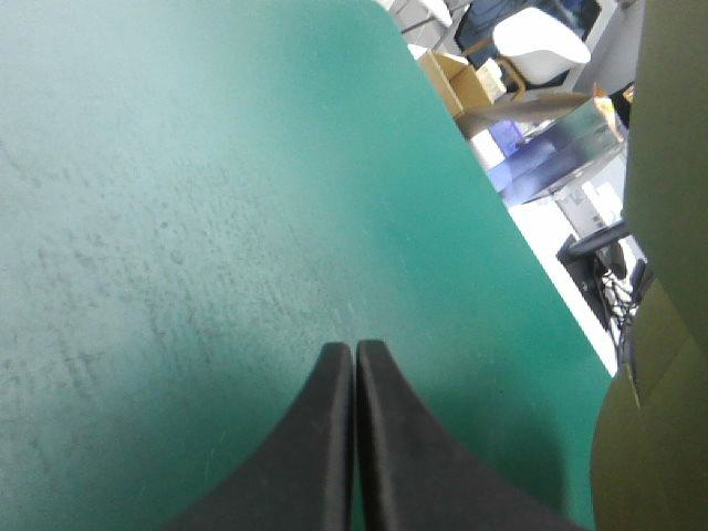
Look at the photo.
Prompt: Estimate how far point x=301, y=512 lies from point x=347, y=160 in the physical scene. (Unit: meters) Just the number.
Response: 0.528

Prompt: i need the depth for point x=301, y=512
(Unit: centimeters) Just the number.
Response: 6.1

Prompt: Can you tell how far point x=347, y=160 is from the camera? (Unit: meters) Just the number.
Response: 0.577

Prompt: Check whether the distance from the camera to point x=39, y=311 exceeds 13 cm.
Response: Yep.

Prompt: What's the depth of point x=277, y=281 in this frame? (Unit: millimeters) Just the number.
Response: 407

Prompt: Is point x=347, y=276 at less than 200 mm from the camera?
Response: Nope.

